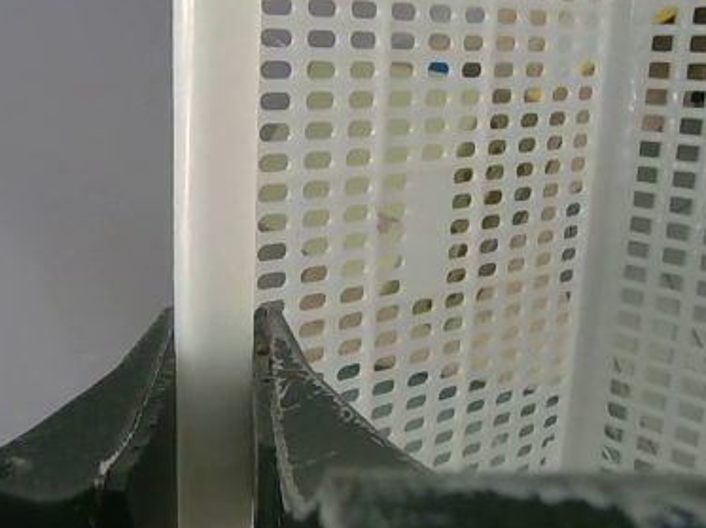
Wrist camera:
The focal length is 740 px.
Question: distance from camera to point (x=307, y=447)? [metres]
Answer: 0.080

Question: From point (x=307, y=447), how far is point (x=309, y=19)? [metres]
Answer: 0.167

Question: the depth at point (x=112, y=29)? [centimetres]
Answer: 72.9

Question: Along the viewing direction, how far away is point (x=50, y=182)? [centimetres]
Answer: 65.8

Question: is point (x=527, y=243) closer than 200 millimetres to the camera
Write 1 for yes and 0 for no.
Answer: 0

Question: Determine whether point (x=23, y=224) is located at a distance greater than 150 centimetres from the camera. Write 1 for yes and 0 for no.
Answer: 0

